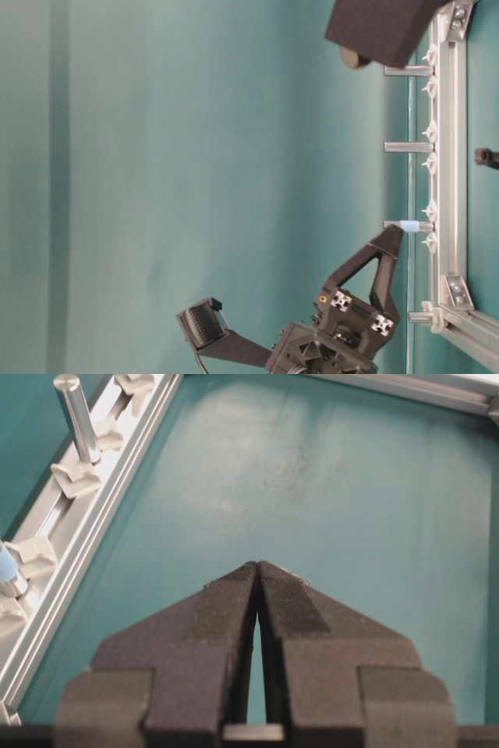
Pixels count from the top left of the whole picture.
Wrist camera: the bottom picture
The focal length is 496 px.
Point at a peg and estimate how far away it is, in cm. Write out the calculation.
Position in the image: (79, 421)
Opposite edges: (66, 422), (90, 414)
Size in the image = sqrt((90 - 66)^2 + (422 - 414)^2) = 25 px
Real size ≈ 1.2 cm
Depth = focal length * real size / size in the image = 496 * 1.2 / 25 = 23.8 cm
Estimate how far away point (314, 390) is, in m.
0.347
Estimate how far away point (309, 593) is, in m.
0.113
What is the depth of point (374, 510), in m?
0.298
